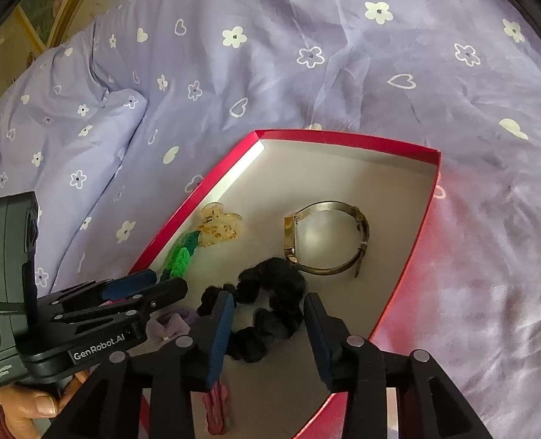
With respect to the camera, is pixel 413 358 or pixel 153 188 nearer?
pixel 413 358

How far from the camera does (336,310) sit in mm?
129

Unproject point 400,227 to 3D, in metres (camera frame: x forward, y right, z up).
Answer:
(0.142, 0.091, -0.004)

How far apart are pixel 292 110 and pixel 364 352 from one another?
292 mm

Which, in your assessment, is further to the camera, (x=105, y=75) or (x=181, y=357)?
(x=105, y=75)

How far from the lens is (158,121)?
17.94 inches

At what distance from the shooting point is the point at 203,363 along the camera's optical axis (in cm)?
6.7

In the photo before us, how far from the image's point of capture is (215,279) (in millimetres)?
185

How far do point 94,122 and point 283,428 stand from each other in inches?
27.16

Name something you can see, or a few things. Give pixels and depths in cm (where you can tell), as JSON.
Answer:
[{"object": "green braided band", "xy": [181, 260]}, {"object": "pink clip", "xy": [217, 408], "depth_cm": 10.5}]

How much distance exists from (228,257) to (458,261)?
178 mm

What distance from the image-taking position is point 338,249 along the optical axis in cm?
15.6

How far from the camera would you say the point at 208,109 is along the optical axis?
37.5 cm

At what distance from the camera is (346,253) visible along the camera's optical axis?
0.151 metres

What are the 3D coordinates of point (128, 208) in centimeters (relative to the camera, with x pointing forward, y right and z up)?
(33.8, -23.9, 2.3)

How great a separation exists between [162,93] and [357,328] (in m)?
0.587

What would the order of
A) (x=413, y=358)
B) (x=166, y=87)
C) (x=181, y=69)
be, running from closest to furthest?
(x=413, y=358), (x=181, y=69), (x=166, y=87)

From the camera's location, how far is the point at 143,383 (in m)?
0.059
